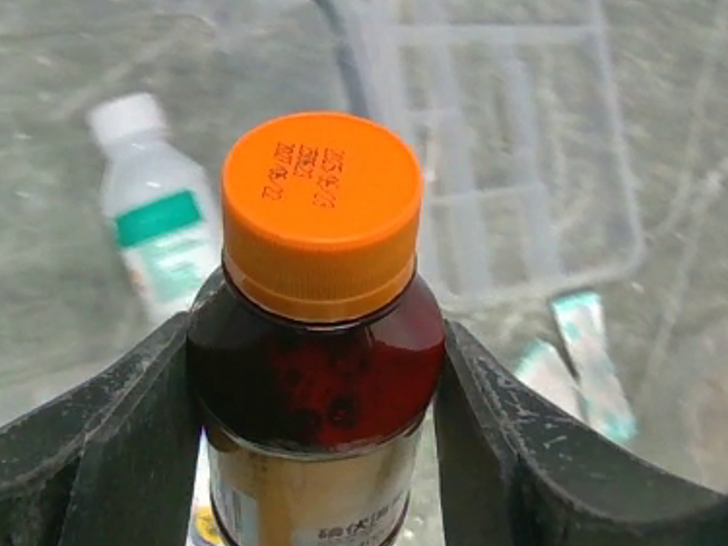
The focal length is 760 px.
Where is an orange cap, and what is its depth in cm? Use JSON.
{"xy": [321, 183], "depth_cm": 10.7}
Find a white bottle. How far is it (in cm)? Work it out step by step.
Position in the image: (160, 210)
Opposite edges: (111, 222), (206, 182)
Size in pixels = √((206 - 111)² + (222 - 182)²) = 103 px
True size ≈ 4.1 cm
Distance = focal length × true size / size in pixels = 760 × 4.1 / 103 = 30.3 cm
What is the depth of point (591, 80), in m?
0.482
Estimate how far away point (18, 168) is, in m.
0.322
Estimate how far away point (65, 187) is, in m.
0.330
